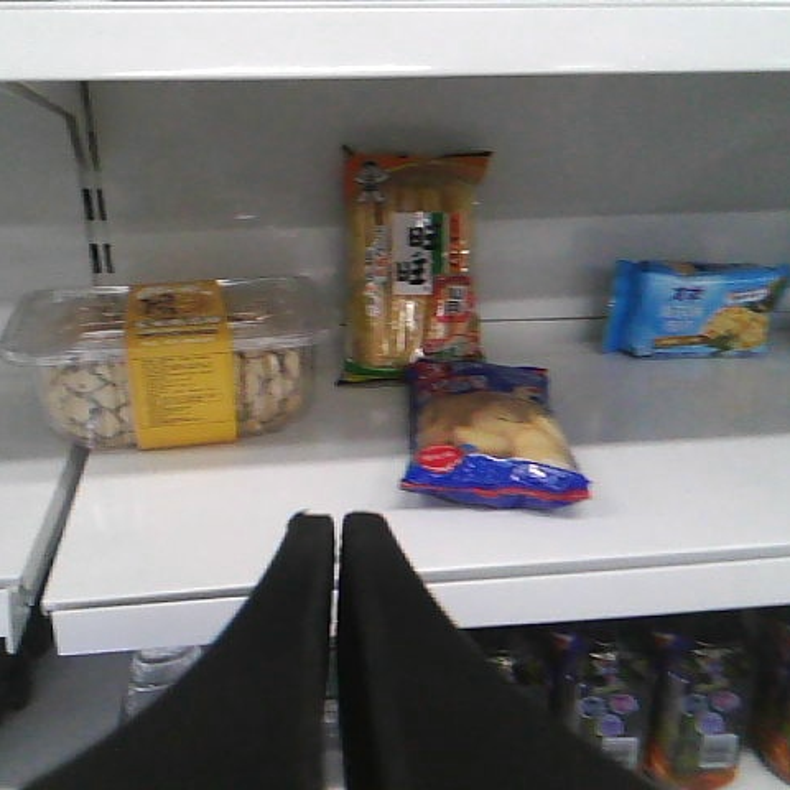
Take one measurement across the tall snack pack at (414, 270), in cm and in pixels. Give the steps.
Real size: about 17.8 cm
Edge pixels: (413, 358), (416, 156)
Size in the image = sqrt((416 - 413)^2 + (358 - 156)^2) = 202 px
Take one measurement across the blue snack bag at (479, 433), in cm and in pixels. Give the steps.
Real size: about 10.4 cm
Edge pixels: (414, 429), (565, 440)
Size in the image = sqrt((565 - 414)^2 + (440 - 429)^2) = 151 px
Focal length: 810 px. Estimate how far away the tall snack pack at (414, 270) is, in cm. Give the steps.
Distance = focal length * real size / size in the image = 810 * 17.8 / 202 = 71.4 cm
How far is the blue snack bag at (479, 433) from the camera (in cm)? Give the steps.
Distance = focal length * real size / size in the image = 810 * 10.4 / 151 = 55.8 cm
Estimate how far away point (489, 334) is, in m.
0.81
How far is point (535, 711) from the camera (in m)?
0.07
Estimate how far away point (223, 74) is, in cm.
33.4
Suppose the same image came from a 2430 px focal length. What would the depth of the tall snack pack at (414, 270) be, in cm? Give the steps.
Distance = focal length * real size / size in the image = 2430 * 17.8 / 202 = 214.1 cm
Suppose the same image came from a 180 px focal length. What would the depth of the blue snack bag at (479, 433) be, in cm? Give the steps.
Distance = focal length * real size / size in the image = 180 * 10.4 / 151 = 12.4 cm
